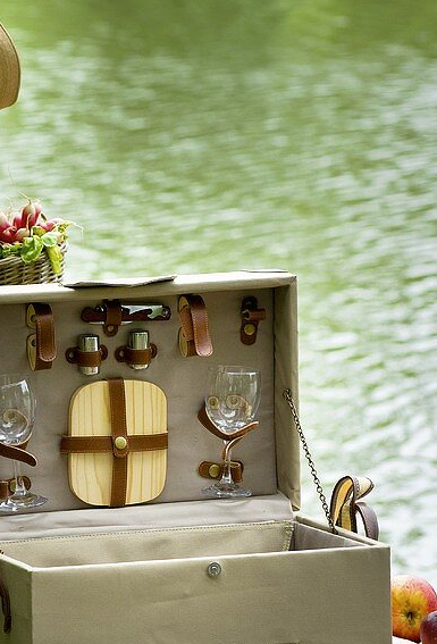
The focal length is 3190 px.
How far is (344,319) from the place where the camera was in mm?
12869

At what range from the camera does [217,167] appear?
59.2 ft

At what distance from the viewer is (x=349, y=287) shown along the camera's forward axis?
13617mm

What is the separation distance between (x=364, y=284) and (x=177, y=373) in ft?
26.5

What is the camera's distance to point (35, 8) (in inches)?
1081

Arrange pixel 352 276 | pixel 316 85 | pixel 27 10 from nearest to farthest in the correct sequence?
pixel 352 276, pixel 316 85, pixel 27 10

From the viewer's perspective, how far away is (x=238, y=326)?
5617 millimetres

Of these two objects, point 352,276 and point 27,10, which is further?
point 27,10

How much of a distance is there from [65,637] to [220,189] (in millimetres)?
12311

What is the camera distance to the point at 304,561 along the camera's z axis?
16.3 ft

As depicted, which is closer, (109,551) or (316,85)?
(109,551)

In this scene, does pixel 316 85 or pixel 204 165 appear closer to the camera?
pixel 204 165

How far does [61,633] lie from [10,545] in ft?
1.96

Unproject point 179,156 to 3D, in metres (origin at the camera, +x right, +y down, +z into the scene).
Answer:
(-0.22, -0.96, 18.55)

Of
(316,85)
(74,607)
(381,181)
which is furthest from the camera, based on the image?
(316,85)

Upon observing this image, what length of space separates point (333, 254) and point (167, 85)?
8167 millimetres

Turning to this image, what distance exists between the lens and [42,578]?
185 inches

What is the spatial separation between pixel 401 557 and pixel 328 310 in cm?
391

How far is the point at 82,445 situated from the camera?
556 centimetres

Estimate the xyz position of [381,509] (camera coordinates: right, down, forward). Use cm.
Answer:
(50, 58, 981)

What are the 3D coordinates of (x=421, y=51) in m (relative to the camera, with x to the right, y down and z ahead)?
(1.55, -2.06, 24.39)

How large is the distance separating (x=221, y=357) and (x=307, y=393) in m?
5.70

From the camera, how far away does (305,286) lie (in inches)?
540
